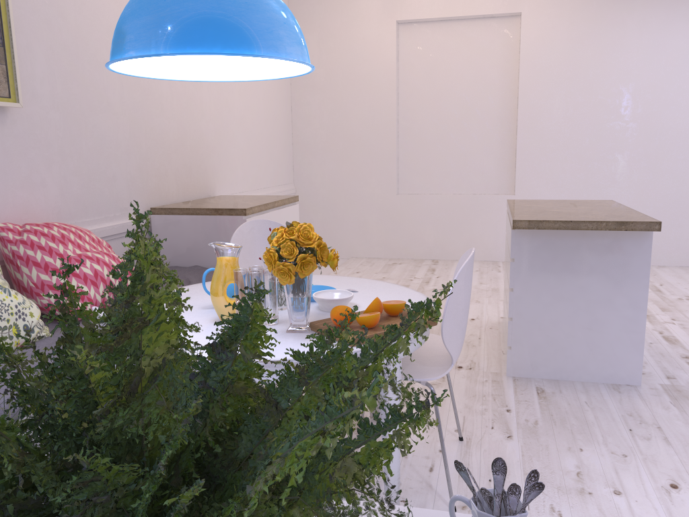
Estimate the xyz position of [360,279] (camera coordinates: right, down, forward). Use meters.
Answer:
(0.07, 0.09, 2.60)

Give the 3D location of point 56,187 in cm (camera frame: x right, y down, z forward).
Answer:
(-146, -36, 303)

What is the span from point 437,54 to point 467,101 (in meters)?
0.58

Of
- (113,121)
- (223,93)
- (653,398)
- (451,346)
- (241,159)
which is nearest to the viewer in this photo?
(451,346)

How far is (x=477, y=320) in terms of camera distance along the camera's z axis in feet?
13.7

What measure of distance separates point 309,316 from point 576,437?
1285 millimetres

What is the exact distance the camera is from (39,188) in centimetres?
292

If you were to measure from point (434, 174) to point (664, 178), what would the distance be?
2225 millimetres

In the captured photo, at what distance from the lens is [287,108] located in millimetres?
6408

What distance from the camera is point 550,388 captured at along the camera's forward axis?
2.97 meters

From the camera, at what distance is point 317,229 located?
670cm

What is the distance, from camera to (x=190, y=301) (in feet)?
7.41

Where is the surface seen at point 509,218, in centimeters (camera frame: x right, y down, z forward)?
(96, -23, 348)

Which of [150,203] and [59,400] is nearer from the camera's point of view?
[59,400]

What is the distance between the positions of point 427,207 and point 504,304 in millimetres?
2631

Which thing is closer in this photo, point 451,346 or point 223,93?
point 451,346

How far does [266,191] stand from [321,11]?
6.74 ft

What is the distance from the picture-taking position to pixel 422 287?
5.17m

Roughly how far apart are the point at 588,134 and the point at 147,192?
4.27m

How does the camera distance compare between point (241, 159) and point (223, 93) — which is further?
point (241, 159)

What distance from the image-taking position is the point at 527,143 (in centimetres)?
602

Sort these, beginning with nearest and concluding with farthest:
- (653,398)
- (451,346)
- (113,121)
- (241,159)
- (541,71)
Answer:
1. (451,346)
2. (653,398)
3. (113,121)
4. (241,159)
5. (541,71)

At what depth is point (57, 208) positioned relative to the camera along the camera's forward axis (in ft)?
9.98
